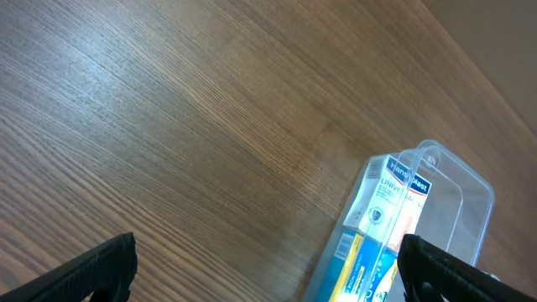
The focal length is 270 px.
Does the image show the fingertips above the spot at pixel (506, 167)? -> no
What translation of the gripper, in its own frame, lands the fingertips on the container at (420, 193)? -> 19.8 centimeters to the right, 13.3 centimeters down and 22.4 centimeters forward
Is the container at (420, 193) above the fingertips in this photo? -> yes
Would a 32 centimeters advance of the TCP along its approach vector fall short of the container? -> no
